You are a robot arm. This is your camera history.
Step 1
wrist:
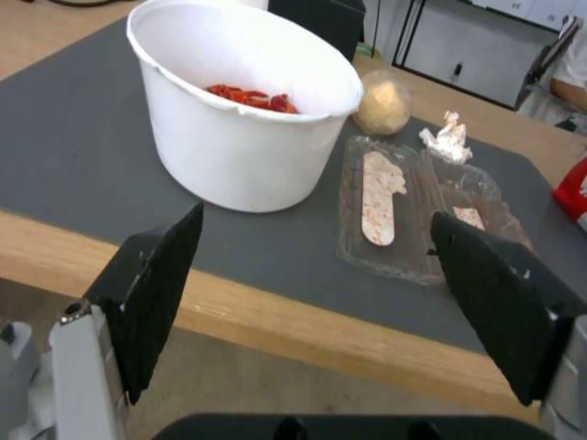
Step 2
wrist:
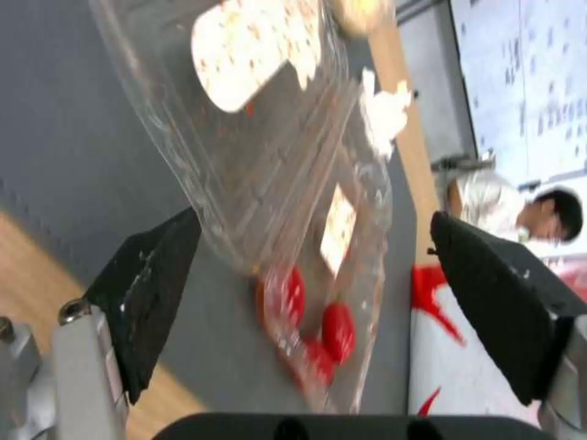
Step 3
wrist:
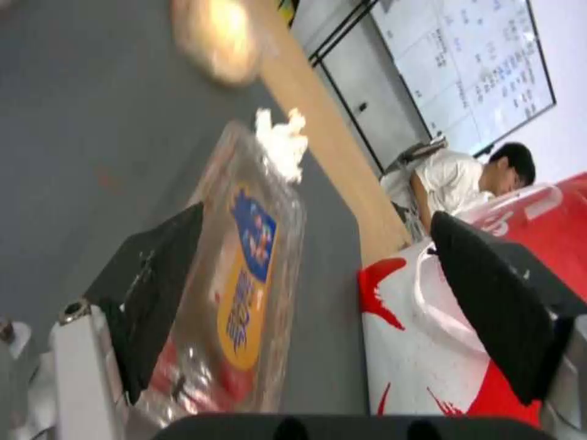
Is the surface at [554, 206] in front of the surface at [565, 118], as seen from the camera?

yes

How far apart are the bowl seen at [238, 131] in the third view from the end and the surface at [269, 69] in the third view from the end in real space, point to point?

Roughly 0.197 meters.

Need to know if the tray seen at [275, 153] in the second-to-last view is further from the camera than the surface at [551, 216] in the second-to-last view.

no

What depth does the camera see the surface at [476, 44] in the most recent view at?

Around 2.747 meters.

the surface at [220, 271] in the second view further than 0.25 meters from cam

no

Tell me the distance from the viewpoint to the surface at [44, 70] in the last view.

Looks like 0.187 meters.

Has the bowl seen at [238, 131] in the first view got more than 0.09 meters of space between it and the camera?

yes

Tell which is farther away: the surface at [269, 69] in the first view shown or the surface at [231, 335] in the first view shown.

It's the surface at [269, 69] in the first view shown.

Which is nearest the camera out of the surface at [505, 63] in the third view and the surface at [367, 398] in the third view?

The surface at [367, 398] in the third view sits closer.

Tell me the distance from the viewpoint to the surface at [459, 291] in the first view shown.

Close to 0.106 meters.

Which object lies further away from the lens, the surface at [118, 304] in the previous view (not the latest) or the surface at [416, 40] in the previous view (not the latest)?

The surface at [416, 40] in the previous view (not the latest).

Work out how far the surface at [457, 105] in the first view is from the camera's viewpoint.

I'd estimate 0.699 meters.

